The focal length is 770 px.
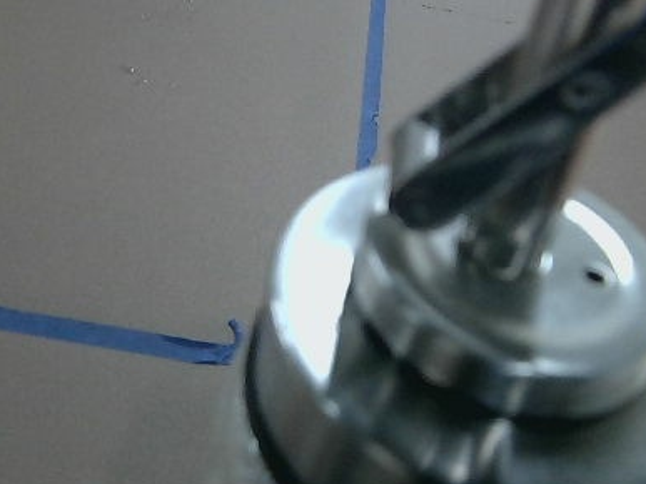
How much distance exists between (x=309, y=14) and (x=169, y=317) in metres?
0.267

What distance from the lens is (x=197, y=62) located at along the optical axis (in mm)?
422

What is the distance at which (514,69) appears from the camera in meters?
0.072

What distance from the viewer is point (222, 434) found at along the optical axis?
258 millimetres

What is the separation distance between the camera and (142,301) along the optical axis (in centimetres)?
29.2

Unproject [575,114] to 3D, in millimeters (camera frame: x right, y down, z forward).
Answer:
(22, -11, 68)

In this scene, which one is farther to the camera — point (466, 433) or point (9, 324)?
point (9, 324)

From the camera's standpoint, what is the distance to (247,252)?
0.321 metres

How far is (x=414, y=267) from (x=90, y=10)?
41.2 cm

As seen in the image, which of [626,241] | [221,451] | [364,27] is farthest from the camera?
[364,27]

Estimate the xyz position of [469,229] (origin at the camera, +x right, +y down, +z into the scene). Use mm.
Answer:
(16, -1, 83)

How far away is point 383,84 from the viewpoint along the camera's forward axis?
17.29 inches

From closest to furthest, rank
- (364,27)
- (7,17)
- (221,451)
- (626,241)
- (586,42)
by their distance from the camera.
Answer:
(586,42)
(626,241)
(221,451)
(7,17)
(364,27)

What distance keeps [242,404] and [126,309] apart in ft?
0.664

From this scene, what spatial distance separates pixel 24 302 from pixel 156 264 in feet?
0.168

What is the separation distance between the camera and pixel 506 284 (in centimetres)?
8.3

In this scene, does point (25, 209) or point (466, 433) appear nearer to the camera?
point (466, 433)

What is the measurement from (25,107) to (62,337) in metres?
0.144

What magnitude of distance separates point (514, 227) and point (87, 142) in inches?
12.12

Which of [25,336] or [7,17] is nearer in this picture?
[25,336]

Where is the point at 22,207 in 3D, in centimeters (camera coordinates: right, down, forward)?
(-12.4, -1.4, 31.8)

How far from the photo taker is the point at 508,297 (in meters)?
0.082

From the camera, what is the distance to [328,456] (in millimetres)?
83
